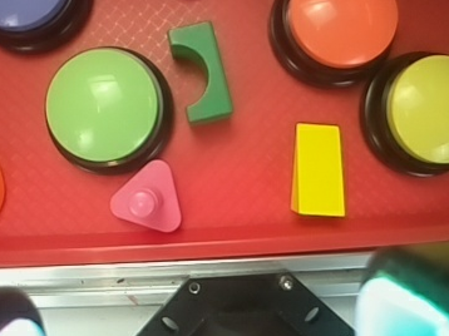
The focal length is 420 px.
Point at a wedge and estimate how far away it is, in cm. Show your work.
Position in the image: (317, 169)
Opposite edges: (318, 124), (318, 216)
Size in pixels = 216 − 124 = 92 px
Physical size ≈ 6.2 cm
Distance = focal length × physical size / size in pixels = 420 × 6.2 / 92 = 28.3 cm
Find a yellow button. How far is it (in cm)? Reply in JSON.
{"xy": [437, 107], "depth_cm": 25.5}
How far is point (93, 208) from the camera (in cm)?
28.4
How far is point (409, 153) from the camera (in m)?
0.261
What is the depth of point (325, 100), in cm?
29.0
